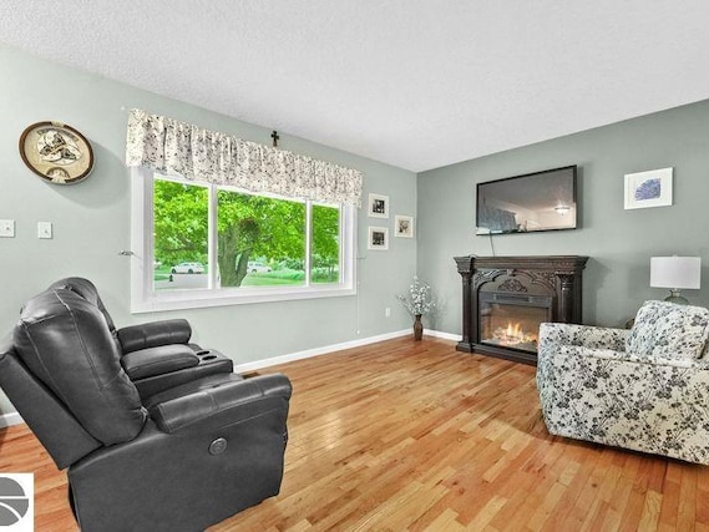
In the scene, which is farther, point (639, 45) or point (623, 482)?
point (639, 45)

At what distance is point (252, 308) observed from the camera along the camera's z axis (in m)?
3.57

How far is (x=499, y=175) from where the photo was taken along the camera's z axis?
167 inches

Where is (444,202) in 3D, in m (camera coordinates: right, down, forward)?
(1.32, -0.93, 4.88)

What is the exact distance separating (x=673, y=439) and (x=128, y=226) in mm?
3978

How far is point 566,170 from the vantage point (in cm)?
361

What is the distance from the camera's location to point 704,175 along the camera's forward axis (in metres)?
2.83

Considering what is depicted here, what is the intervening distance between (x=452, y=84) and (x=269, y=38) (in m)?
1.42

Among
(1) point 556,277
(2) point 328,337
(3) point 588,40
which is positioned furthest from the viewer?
(2) point 328,337

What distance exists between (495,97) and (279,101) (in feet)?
6.21

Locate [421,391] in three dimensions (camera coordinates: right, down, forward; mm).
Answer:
(586, 1083, 2884)

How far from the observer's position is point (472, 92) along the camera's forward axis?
2.81 m

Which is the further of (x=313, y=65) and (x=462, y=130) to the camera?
(x=462, y=130)

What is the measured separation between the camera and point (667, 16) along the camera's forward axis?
1.89 m

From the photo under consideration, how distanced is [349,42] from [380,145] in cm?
188

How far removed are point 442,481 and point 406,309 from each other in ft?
11.2

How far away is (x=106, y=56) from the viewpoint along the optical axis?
2469mm

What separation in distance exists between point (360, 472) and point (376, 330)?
116 inches

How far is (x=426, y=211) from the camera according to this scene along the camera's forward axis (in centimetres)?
512

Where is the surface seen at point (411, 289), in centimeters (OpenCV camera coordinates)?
(88, 36, 510)

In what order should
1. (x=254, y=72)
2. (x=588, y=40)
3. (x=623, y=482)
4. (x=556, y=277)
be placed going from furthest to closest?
1. (x=556, y=277)
2. (x=254, y=72)
3. (x=588, y=40)
4. (x=623, y=482)

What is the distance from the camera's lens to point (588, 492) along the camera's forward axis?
63.1 inches

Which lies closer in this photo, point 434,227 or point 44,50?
point 44,50
